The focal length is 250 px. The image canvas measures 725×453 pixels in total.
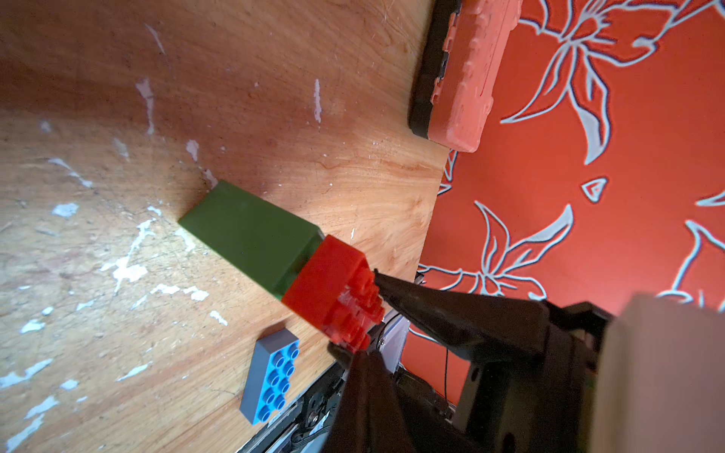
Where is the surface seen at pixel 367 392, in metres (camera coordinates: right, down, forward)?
(0.000, 0.047, 0.073)

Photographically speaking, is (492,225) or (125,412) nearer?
(125,412)

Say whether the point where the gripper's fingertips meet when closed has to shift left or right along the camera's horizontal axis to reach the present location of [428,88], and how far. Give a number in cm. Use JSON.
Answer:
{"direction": "right", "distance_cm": 6.9}

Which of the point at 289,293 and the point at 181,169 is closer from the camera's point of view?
the point at 289,293

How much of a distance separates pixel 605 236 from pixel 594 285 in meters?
0.089

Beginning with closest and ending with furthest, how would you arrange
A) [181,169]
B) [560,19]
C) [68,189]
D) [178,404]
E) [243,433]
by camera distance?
[68,189] < [181,169] < [178,404] < [243,433] < [560,19]

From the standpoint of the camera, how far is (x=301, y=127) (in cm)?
17.9

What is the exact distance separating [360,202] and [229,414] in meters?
0.209

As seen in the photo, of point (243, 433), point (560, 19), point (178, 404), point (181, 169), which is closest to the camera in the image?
point (181, 169)

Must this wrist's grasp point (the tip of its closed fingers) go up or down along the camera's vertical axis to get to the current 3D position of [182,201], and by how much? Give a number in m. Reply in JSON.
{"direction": "up", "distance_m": 0.059}

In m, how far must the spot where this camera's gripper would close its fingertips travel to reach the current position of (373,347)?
0.376

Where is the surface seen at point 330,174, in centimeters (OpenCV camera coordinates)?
(-3.1, -3.7, 22.2)

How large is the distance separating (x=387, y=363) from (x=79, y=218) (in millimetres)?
539

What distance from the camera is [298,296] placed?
0.102 meters

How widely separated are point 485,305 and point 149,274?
0.169 m

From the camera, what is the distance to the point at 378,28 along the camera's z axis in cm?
21.5

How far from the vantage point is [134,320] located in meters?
0.129

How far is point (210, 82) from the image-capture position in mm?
125

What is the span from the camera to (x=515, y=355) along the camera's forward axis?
11.5 cm

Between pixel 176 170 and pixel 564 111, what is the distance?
0.591m

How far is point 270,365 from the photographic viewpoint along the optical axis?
0.203m

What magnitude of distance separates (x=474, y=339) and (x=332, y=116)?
0.565 ft

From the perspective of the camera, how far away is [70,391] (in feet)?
0.380

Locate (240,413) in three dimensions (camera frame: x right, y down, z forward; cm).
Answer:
(-10.8, 15.6, 21.8)

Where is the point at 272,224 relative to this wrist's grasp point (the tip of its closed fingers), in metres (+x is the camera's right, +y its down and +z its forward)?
(-0.044, -0.048, 0.023)

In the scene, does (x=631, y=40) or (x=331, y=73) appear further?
(x=631, y=40)

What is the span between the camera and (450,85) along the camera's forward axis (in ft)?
0.905
